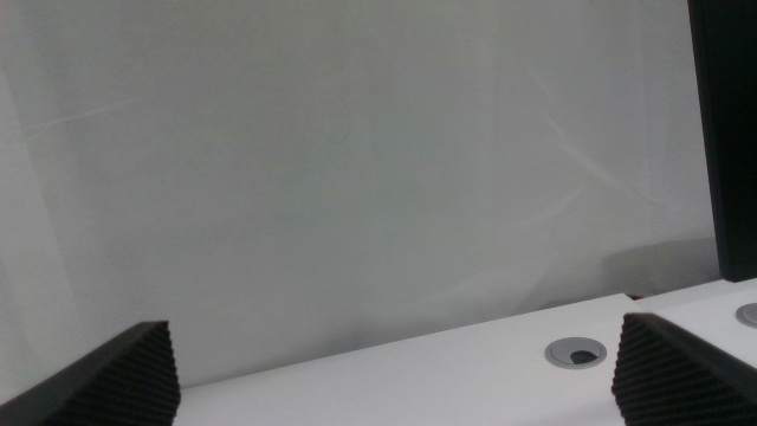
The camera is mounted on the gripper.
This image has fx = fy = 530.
For alignment with the dark monitor, how should the TCP move across and up or down in its own frame, in mm?
Right by 247 millimetres and up by 73 millimetres.
gripper pushed 200 millimetres where it points... still short of the dark monitor? True or false?
True.
